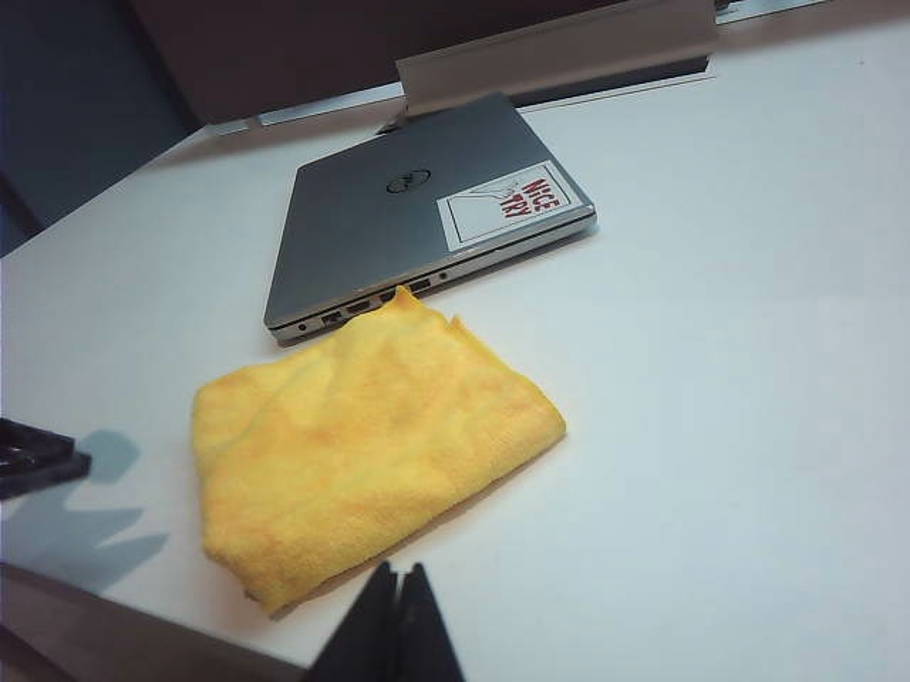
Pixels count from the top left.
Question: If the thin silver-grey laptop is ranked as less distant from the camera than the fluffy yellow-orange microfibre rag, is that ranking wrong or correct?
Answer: Wrong.

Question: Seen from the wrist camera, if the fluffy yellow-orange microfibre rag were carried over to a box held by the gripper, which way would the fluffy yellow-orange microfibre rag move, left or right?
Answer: Right.

